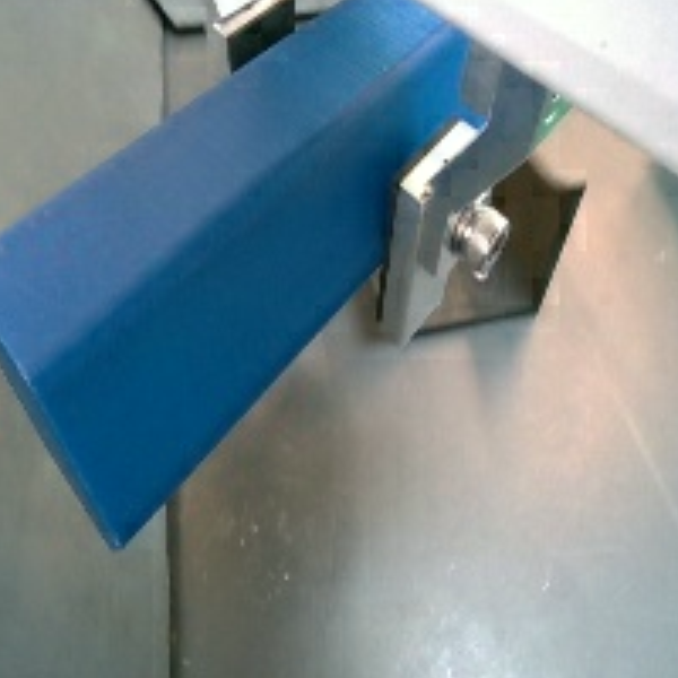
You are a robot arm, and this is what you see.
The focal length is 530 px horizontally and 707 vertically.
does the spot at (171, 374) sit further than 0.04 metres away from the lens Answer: yes
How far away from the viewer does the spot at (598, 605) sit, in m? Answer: 0.250
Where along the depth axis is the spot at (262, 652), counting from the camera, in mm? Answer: 232
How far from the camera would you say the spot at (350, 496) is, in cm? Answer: 26.9
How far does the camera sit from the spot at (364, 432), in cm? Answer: 28.7
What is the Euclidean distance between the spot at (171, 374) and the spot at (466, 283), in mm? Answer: 268
